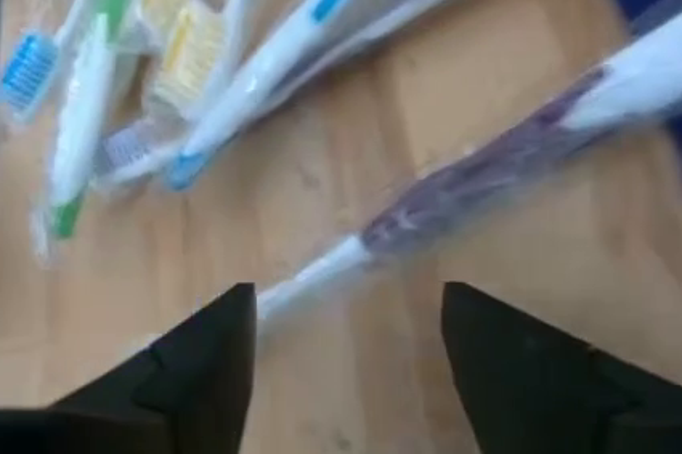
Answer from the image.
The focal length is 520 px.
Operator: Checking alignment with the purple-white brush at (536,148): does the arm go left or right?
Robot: right
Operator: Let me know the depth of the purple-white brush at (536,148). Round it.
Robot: about 4 inches
